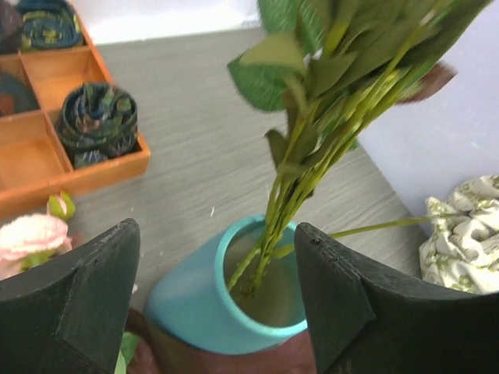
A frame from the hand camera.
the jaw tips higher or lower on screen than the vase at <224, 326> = higher
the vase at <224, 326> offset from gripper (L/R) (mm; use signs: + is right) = 4
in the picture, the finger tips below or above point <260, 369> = above
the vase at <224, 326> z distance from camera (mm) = 186
